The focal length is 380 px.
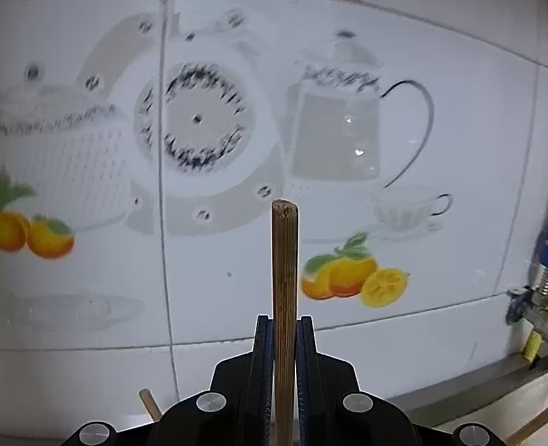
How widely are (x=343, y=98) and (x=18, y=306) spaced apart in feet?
0.89

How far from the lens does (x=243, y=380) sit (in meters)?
0.09

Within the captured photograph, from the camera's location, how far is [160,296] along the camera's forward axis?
0.832 feet

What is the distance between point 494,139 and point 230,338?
0.28 m

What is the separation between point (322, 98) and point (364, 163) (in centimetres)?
5.7

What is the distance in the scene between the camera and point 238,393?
85 mm

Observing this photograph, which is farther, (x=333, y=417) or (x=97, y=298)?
(x=97, y=298)

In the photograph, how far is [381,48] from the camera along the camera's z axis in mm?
236

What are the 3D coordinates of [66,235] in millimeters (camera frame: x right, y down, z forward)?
(-135, 7, 220)

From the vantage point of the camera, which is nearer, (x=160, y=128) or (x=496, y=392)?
(x=160, y=128)

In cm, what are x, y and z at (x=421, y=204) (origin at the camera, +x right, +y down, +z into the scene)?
(11.8, -1.5, 28.8)

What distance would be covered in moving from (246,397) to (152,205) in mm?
172

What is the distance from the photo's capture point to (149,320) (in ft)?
0.84

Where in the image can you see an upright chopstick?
(284, 278)

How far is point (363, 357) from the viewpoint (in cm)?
32.8

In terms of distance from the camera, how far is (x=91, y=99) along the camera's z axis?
199 millimetres

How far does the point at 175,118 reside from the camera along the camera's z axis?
0.22 meters

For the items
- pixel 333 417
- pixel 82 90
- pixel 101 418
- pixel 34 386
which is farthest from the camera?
pixel 101 418
